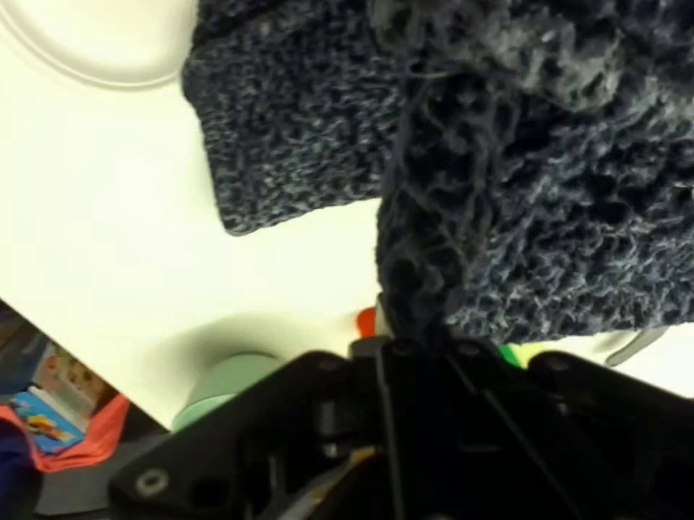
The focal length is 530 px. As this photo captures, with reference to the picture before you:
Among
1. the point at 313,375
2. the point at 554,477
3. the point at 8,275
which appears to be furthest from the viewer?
the point at 8,275

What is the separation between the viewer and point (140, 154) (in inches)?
16.59

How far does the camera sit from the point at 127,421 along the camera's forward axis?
0.98m

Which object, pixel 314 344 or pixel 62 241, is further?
pixel 314 344

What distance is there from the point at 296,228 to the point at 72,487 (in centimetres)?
88.9

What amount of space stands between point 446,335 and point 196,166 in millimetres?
348

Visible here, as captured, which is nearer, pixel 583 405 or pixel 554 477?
pixel 554 477

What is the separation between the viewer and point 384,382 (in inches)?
4.29

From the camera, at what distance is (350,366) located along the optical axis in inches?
4.91

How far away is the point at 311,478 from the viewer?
0.12 metres

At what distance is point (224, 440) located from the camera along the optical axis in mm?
93

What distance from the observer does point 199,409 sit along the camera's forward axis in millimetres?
560

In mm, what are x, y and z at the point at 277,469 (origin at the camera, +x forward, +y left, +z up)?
(104, 14, -42)

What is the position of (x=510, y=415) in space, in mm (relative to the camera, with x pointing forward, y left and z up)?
(98, -29, -28)

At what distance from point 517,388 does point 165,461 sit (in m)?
0.07

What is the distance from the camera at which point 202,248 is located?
49.7 cm

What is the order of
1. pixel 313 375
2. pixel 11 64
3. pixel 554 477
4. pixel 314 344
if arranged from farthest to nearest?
pixel 314 344 > pixel 11 64 > pixel 313 375 > pixel 554 477

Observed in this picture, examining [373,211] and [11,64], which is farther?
[373,211]

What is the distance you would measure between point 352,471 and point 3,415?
3.223 ft

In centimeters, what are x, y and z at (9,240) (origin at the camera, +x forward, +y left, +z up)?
(46.9, 31.3, 1.8)

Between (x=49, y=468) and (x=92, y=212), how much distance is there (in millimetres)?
745

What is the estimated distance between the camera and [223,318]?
569mm

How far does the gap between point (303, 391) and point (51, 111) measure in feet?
1.25
